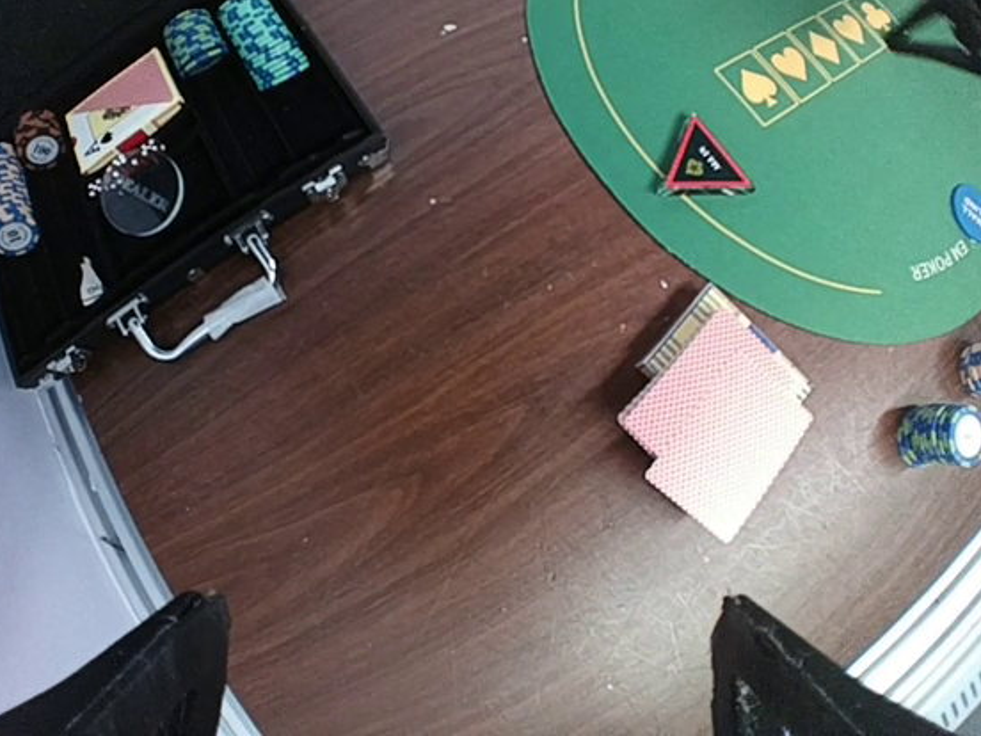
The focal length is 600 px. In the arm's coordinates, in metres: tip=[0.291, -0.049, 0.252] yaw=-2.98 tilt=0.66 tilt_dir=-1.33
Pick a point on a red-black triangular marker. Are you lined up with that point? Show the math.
Red-black triangular marker: pixel (704, 168)
Spot straight below the gripper: (489, 521)
Gap right in the picture ≈ 0.141 m
Gap up in the picture ≈ 0.215 m
Picture right, in the arm's axes = (cos(yaw), sin(yaw)) = (cos(-2.98), sin(-2.98)) = (-0.987, -0.161)
Picture up, in the arm's axes = (-sin(yaw), cos(yaw)) = (0.161, -0.987)
Move = gap right · picture right + gap up · picture up = 0.141 · (-0.987, -0.161) + 0.215 · (0.161, -0.987) = (-0.105, -0.235) m
Target = tip + move = (0.291, -0.049) + (-0.105, -0.235) = (0.186, -0.284) m
Length of the move = √((-0.105)² + (-0.235)²) = 0.257 m
Lined up (within 0.02 m)? 0.257 ≥ 0.02, so no
